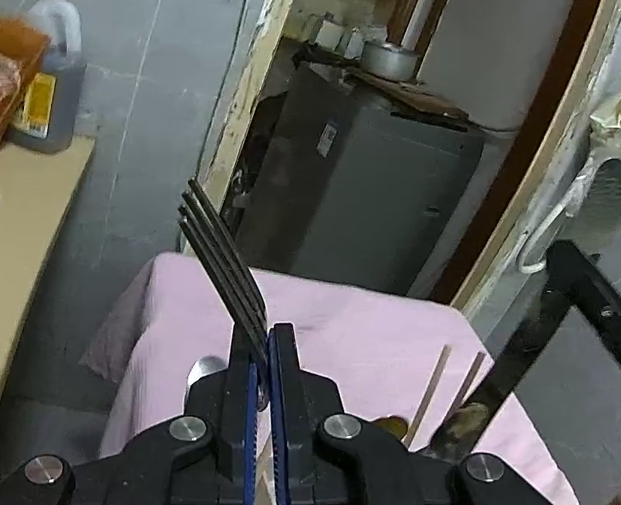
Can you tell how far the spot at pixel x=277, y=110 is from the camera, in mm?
I'd estimate 1687 mm.
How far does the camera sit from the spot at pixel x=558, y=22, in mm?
The depth is 1118 mm.
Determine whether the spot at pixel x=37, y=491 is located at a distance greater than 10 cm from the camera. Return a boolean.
false
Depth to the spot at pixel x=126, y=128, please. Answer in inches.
Close to 27.5 in.
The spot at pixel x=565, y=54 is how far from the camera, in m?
It's roughly 0.918 m from the lens.
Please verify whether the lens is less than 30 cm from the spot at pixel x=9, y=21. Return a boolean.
false
